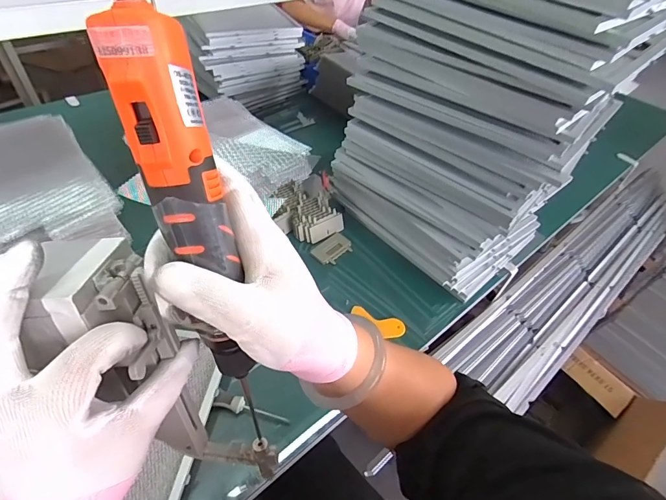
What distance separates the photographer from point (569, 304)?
89.2 cm

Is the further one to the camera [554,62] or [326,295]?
[326,295]

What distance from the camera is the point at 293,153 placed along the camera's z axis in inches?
33.86

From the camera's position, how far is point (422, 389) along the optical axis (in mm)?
345

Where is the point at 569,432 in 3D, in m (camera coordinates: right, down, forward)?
(0.648, 0.499, 1.041)

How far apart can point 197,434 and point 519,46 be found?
53.9 cm

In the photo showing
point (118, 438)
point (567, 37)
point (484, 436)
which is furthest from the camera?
point (567, 37)

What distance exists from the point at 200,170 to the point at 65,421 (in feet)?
0.449

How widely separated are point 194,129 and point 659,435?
1.209 m

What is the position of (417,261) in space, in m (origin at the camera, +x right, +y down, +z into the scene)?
(0.167, 0.024, 0.751)

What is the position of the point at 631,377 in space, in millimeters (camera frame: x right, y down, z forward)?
(1078, 459, 1371)

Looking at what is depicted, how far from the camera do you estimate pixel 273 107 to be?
3.943 feet

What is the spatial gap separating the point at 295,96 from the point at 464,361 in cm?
95.6

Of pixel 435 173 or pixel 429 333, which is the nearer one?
pixel 435 173

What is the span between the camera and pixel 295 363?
8.70 inches

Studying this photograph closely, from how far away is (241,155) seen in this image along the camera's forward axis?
85.3 cm

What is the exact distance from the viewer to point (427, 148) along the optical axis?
0.626 meters

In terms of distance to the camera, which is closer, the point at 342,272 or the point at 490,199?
the point at 490,199

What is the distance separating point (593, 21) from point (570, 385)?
96.8 centimetres

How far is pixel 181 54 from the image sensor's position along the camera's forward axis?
0.540 ft

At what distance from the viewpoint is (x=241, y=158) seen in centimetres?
84.5

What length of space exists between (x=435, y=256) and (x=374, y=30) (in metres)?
0.389

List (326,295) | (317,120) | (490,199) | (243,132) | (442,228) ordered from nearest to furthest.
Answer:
(490,199)
(442,228)
(243,132)
(326,295)
(317,120)
